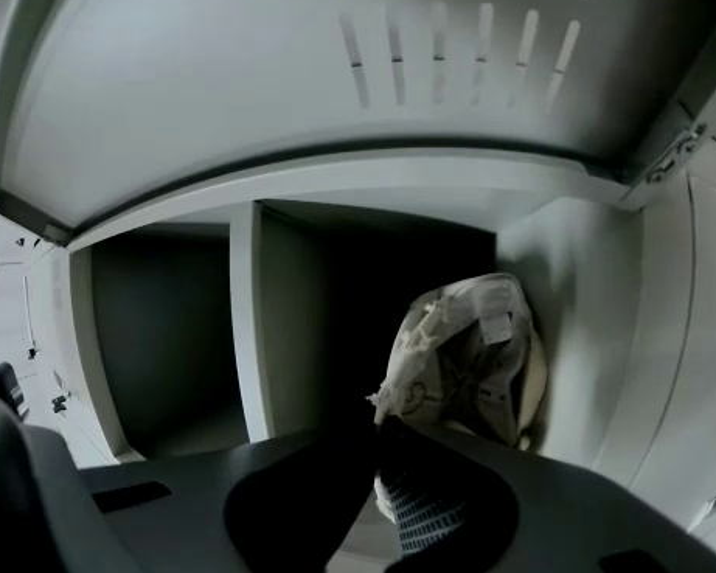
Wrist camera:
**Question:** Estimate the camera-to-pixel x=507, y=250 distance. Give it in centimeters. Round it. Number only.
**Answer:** 19

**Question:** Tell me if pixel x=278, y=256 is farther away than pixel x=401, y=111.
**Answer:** Yes.

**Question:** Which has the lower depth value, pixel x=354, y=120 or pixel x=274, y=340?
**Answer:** pixel x=354, y=120

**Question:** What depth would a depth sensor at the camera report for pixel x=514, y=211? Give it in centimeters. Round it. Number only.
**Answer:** 15

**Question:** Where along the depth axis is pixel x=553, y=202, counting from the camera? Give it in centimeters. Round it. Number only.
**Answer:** 12

